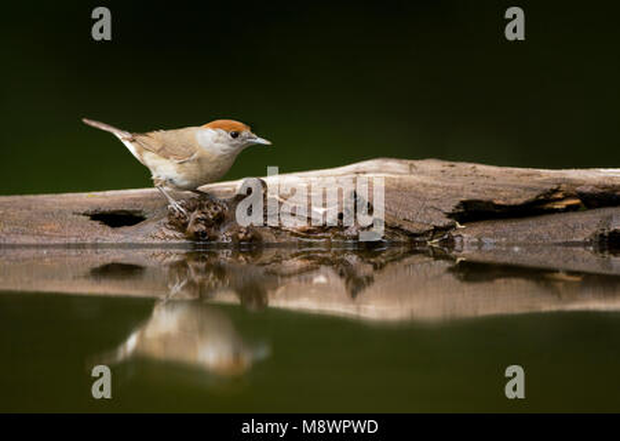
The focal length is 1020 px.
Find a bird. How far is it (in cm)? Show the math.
Location: (186, 153)
Endpoints: (84, 123), (270, 144)
Apparent size = sqrt((270 - 84)^2 + (144 - 123)^2) = 187 px
Real size: about 13.3 cm
Depth = focal length * real size / apparent size = 1020 * 13.3 / 187 = 72.5 cm
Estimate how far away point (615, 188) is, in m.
0.751
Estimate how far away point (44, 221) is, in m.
0.744
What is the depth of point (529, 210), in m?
0.749
